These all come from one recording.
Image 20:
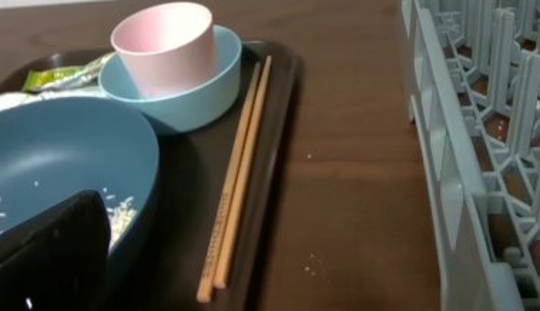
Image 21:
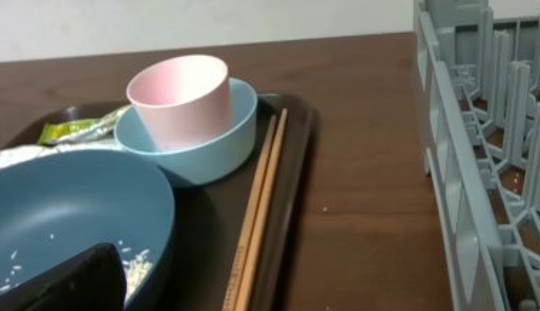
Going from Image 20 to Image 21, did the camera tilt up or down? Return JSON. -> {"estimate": "up"}
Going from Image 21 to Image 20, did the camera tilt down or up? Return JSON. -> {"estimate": "down"}
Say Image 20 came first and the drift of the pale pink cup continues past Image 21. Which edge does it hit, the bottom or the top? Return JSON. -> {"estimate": "the bottom"}
